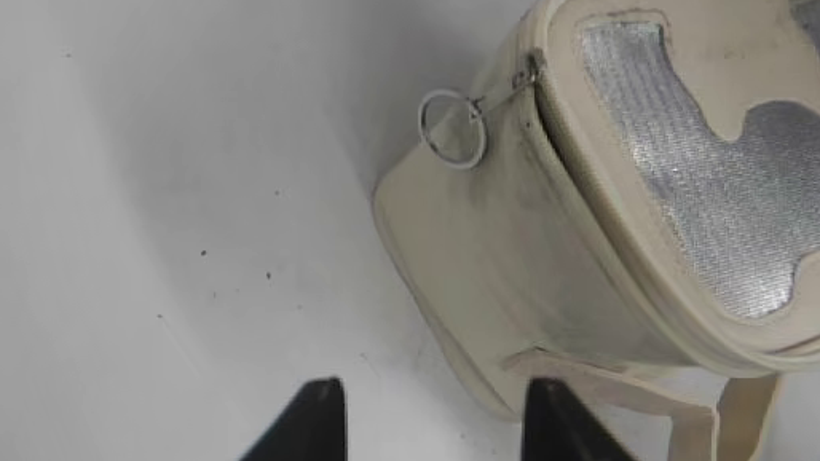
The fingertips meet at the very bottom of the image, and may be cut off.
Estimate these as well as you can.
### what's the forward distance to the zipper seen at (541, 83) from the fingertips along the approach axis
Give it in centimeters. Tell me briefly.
The zipper seen at (541, 83): 14.4 cm.

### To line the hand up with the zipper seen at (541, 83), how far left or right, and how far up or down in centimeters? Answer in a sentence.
Translate 3.5 cm to the right and 2.9 cm up.

